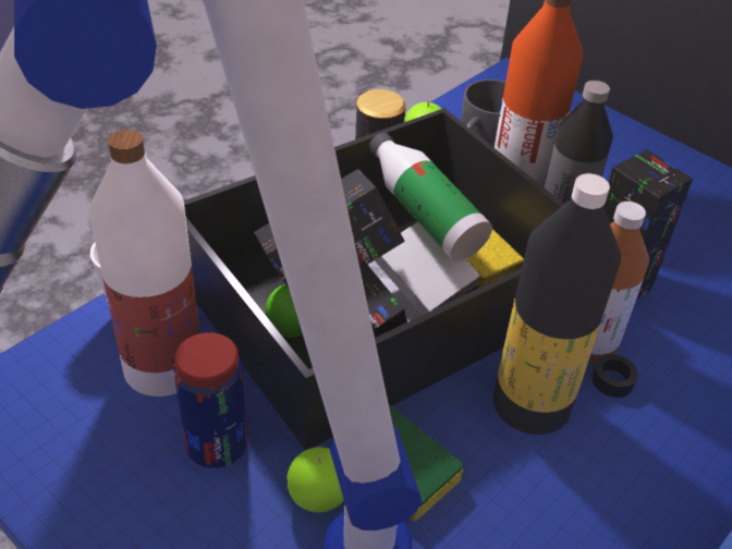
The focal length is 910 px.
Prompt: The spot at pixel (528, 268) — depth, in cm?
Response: Close to 85.4 centimeters.

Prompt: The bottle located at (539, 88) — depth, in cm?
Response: Close to 111.2 centimeters.

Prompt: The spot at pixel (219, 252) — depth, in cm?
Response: Close to 112.8 centimeters.

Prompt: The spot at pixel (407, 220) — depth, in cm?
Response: Close to 122.6 centimeters.

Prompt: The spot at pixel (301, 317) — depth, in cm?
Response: Close to 59.9 centimeters.

